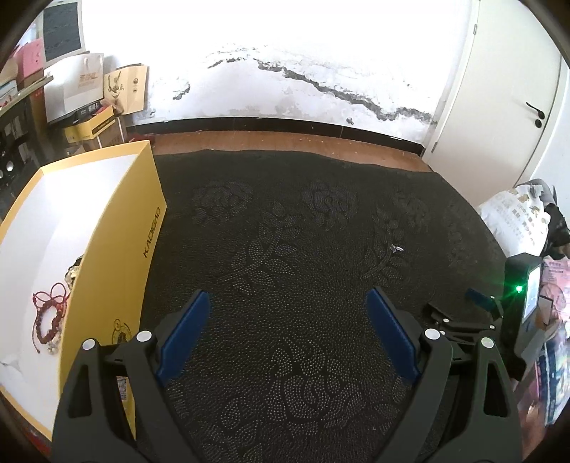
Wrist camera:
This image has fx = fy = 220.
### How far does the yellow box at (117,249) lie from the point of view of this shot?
0.147 metres

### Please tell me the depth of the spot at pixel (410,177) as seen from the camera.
0.437 metres

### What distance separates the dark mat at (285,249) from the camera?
0.263 metres

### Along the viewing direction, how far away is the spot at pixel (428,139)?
1.499 metres

